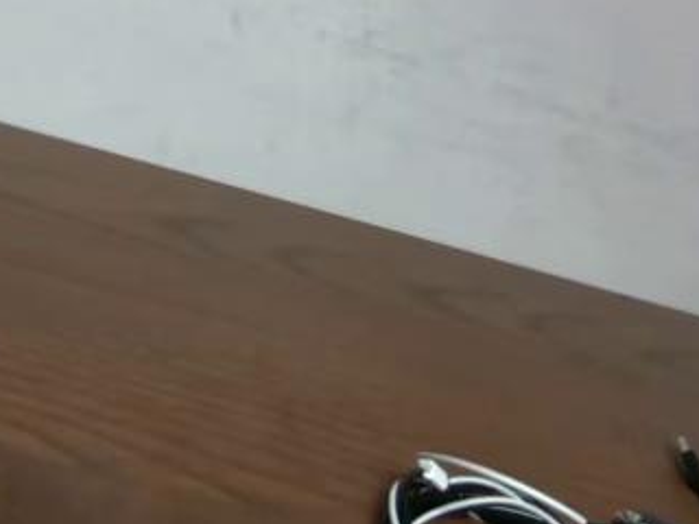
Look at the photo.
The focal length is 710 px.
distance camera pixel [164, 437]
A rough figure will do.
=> 13 inches.
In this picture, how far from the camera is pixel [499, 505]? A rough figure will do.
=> 13 inches.
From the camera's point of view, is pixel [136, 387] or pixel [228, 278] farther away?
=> Pixel [228, 278].
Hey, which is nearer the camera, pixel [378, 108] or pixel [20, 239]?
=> Pixel [20, 239].
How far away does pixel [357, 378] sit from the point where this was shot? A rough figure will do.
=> 17 inches.
